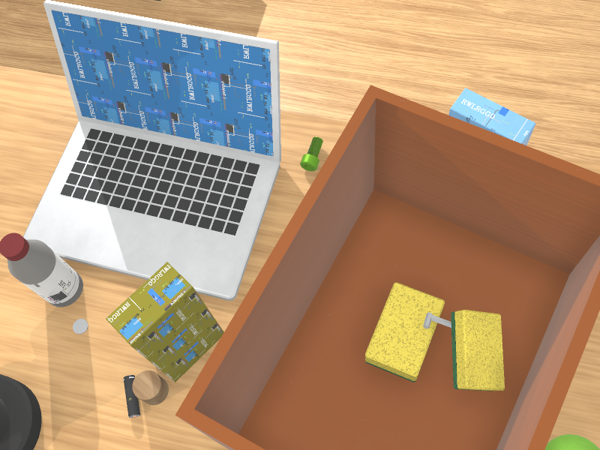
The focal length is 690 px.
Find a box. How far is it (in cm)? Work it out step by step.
Location: (167, 322)
Edge pixels: (138, 352), (197, 293)
Size in pixels = sqrt((197 - 138)^2 + (352 - 293)^2) = 83 px
Physical size ≈ 8.6 cm
Depth = focal length * physical size / size in pixels = 690 * 8.6 / 83 = 71.5 cm
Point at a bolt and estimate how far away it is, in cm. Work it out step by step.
Location: (312, 155)
Edge pixels: (307, 169), (318, 137)
Size in pixels = sqrt((318 - 307)^2 + (169 - 137)^2) = 34 px
Physical size ≈ 4.7 cm
Depth = focal length * physical size / size in pixels = 690 * 4.7 / 34 = 95.4 cm
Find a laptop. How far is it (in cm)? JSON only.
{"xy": [162, 147], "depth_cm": 99.4}
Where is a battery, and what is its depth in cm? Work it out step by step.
Location: (131, 397)
Edge pixels: (128, 375), (134, 417)
Size in pixels = sqrt((134 - 128)^2 + (417 - 375)^2) = 42 px
Physical size ≈ 5.2 cm
Depth = focal length * physical size / size in pixels = 690 * 5.2 / 42 = 85.4 cm
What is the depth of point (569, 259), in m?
0.84
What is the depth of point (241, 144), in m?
0.96
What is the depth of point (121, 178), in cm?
97.9
